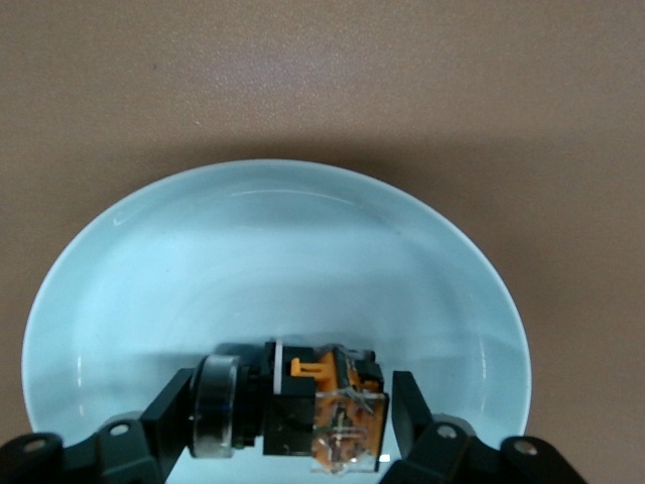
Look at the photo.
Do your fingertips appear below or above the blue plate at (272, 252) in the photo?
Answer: below
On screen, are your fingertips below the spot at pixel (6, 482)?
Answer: no
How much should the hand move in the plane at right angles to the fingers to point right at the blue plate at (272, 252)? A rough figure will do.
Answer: 1 centimetre left; 6 centimetres up
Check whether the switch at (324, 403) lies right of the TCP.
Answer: yes
